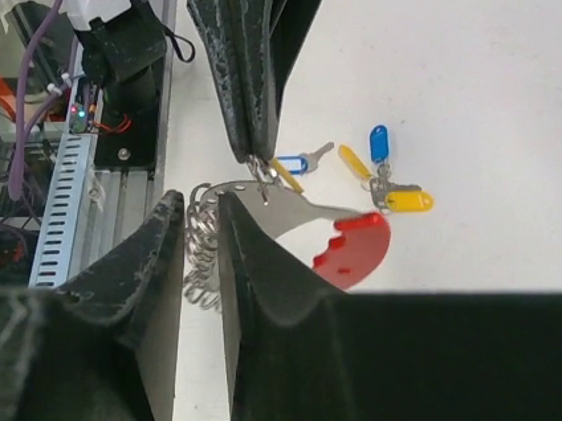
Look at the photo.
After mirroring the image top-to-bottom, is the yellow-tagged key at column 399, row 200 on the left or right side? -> Right
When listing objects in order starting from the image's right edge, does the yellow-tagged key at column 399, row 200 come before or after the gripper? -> Before
